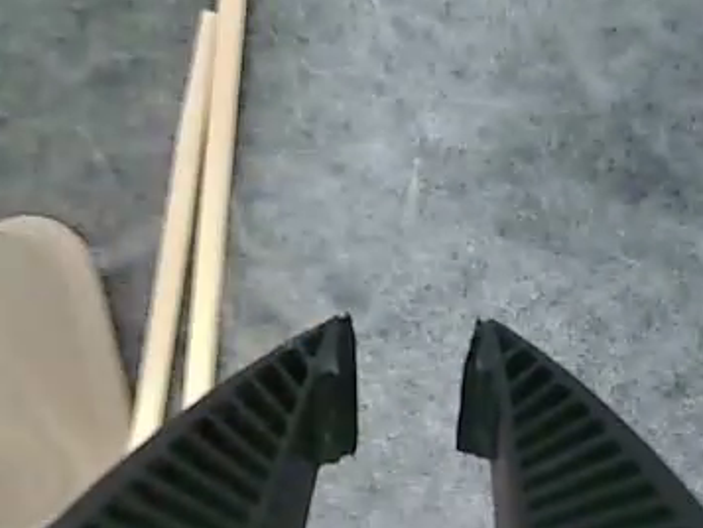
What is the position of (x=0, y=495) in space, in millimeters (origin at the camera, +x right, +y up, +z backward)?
(-61, -40, -165)

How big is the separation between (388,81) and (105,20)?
7.1cm

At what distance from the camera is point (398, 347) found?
0.187 m

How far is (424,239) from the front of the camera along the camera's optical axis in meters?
0.186

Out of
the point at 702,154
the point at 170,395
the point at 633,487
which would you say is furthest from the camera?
the point at 170,395

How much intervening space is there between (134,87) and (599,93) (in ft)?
0.346

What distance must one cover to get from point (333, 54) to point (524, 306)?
6.9 centimetres

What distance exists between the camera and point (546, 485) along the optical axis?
9.8 centimetres

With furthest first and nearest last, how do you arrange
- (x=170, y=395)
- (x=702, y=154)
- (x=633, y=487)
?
(x=170, y=395) > (x=702, y=154) > (x=633, y=487)

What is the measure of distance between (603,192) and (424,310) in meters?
0.044

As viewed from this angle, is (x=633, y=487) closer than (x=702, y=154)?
Yes

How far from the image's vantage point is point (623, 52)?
0.575ft

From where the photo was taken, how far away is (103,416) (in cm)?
19.6

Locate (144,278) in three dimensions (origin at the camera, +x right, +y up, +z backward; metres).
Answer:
(-0.046, -0.003, -0.206)

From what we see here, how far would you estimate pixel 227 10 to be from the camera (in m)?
0.198

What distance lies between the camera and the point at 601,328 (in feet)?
0.573

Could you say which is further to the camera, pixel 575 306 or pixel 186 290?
pixel 186 290

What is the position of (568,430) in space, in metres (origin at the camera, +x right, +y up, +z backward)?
(0.026, -0.020, -0.105)

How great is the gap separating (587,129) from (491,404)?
0.275 feet

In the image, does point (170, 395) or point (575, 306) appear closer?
point (575, 306)

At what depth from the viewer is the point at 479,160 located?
183 mm

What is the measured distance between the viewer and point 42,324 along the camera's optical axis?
0.185 metres

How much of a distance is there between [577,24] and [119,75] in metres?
0.105
